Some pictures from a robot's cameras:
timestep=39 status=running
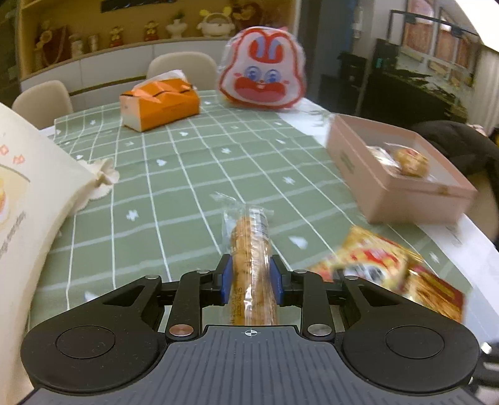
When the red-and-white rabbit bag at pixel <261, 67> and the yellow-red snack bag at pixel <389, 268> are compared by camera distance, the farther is the red-and-white rabbit bag.
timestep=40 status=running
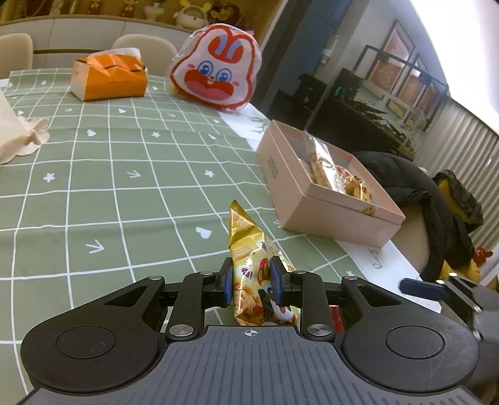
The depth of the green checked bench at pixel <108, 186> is 22 cm.
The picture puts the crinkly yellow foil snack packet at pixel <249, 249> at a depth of 14 cm.
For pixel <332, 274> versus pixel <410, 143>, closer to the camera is pixel <332, 274>.
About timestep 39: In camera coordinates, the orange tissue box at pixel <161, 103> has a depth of 40 cm.
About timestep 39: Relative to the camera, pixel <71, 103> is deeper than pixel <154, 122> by 44 cm.
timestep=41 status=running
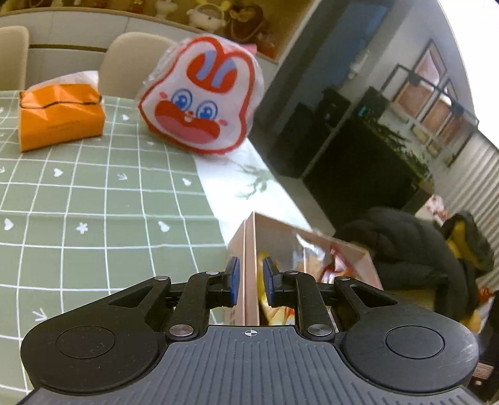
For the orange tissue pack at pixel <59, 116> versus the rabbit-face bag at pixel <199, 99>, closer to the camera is the orange tissue pack.
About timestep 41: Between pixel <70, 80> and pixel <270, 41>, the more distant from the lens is pixel <270, 41>.
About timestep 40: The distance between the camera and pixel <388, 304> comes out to 7 cm.
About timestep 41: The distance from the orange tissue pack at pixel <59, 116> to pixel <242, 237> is 32 cm.
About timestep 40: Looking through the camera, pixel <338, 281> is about 25 cm away.
